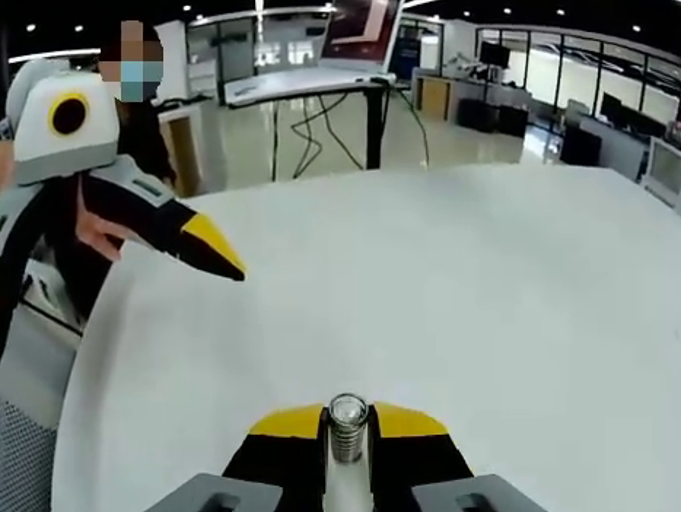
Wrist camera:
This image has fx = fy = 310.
Tell me the distance between the spot at [543, 120] and the spot at [406, 146]. Give it in meters. Just the number. 2.91
Point to the spring. [347, 432]
